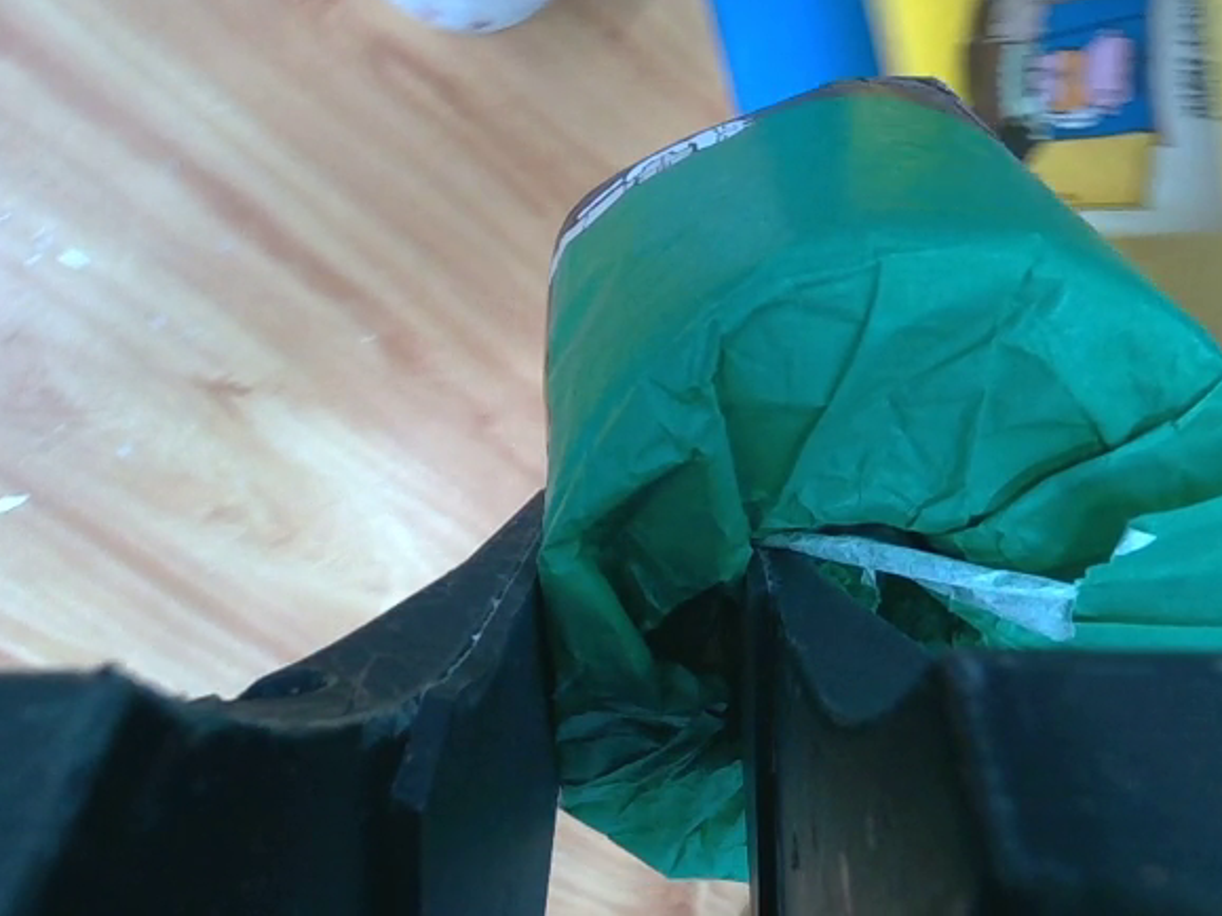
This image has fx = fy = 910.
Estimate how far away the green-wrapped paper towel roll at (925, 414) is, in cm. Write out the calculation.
True span: about 7.9 cm
Endpoints: (544, 585), (1172, 304)
Span in the image = sqrt((1172 - 544)^2 + (585 - 304)^2) = 688 px
Depth = focal length * true span / span in the image = 910 * 7.9 / 688 = 10.4 cm
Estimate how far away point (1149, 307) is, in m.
0.102
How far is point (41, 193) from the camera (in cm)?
35.2
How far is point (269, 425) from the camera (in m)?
0.391
